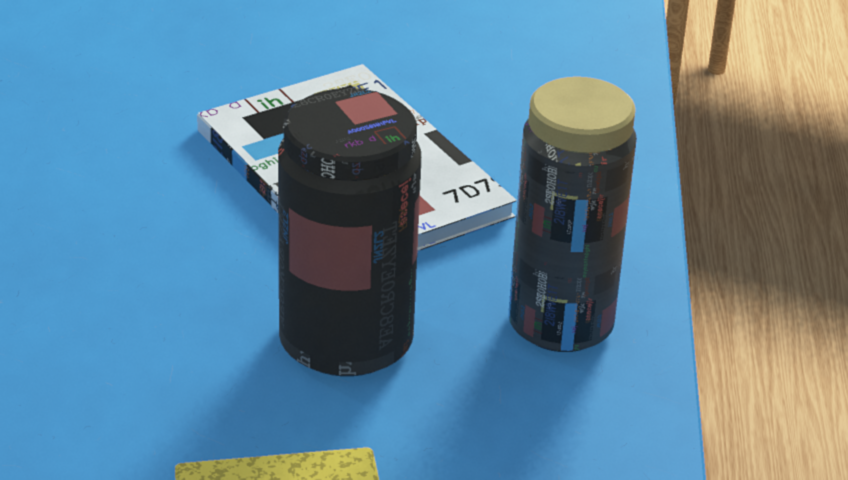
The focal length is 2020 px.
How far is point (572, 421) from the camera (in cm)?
109.8
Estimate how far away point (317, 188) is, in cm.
104.4
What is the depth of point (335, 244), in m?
1.06
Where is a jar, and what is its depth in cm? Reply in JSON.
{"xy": [348, 231], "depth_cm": 105.5}
